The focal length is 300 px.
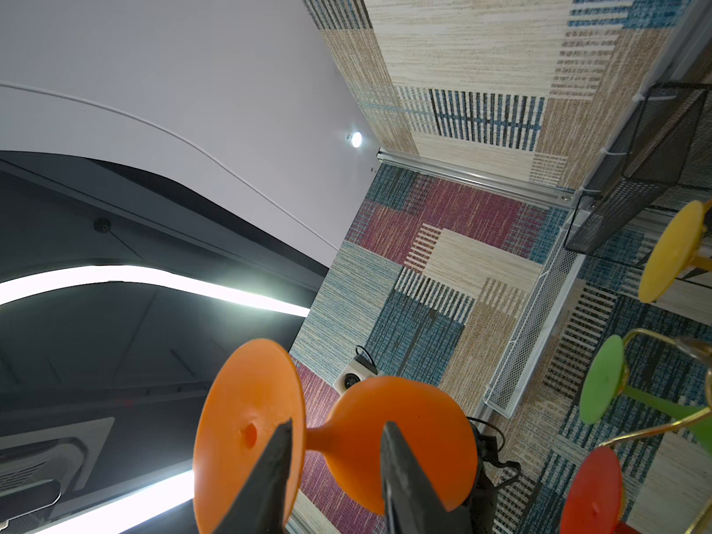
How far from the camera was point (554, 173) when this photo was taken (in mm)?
728

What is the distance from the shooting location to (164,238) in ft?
7.626

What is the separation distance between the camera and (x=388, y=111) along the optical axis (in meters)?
0.773

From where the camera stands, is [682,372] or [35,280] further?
[35,280]

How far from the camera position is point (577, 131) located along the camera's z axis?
1.923 ft

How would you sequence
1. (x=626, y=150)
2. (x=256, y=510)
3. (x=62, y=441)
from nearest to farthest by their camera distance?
(x=256, y=510)
(x=626, y=150)
(x=62, y=441)

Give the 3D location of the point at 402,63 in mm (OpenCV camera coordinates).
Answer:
(91, -379, 601)

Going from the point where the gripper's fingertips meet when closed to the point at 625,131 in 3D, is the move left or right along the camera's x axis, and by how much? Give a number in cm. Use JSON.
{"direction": "right", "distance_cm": 40.6}

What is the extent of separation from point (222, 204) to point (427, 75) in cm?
156.1

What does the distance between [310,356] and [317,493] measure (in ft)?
1.126

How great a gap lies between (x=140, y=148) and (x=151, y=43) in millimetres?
408

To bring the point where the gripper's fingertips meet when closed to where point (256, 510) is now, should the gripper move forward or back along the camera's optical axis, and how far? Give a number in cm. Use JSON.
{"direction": "back", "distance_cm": 3.5}

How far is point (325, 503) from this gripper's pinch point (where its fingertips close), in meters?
0.914

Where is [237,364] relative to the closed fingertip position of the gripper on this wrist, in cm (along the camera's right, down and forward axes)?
(-5.1, -0.5, 5.0)

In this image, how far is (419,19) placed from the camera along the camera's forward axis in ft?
1.636

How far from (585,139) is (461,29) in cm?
31.2

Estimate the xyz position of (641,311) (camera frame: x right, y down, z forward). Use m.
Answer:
(0.609, 0.090, 0.691)

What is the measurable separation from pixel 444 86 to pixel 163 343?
3.058 metres

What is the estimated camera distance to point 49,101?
100.1 cm

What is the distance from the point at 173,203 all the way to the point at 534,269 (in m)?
2.173

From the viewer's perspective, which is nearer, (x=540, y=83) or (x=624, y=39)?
(x=624, y=39)

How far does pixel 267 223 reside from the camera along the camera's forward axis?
220.5 cm

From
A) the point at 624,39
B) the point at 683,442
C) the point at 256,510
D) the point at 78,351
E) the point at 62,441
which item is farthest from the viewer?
the point at 78,351

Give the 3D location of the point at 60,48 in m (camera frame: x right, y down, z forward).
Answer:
(-1.029, -0.713, 0.966)

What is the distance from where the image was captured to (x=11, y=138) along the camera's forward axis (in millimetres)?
967

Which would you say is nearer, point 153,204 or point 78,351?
point 153,204

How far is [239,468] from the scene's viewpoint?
0.122 meters
